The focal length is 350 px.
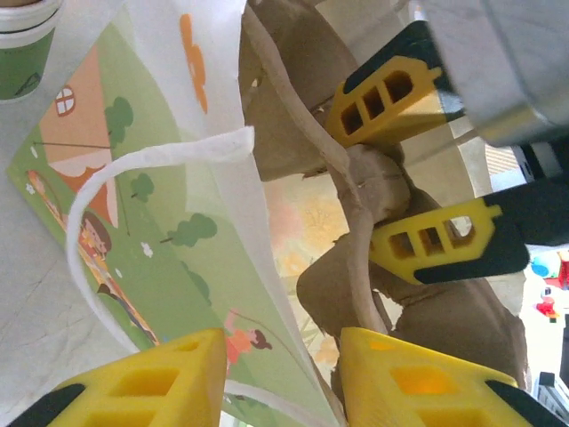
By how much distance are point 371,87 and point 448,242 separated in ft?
0.210

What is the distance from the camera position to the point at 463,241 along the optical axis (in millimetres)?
120

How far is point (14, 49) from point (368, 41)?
0.202 metres

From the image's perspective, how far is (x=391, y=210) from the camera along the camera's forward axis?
0.446 ft

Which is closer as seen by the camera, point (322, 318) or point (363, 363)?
point (363, 363)

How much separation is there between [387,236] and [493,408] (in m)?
0.087

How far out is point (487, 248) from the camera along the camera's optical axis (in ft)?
0.369

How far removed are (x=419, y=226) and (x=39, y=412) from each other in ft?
0.389

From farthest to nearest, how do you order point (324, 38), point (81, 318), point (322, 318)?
1. point (81, 318)
2. point (324, 38)
3. point (322, 318)

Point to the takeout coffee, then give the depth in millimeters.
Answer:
(22, 53), 211 millimeters

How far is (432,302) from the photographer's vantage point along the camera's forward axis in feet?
0.506

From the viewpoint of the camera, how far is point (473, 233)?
0.384 feet

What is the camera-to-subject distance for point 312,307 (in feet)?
0.468

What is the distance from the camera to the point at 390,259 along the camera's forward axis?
0.139 metres

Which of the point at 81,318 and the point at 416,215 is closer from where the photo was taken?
the point at 416,215

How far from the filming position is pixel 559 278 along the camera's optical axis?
0.767 meters

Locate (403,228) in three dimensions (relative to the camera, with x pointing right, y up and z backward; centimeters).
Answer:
(4.7, -0.5, -13.3)

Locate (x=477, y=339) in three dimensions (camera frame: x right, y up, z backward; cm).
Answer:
(8.3, -5.2, -14.5)
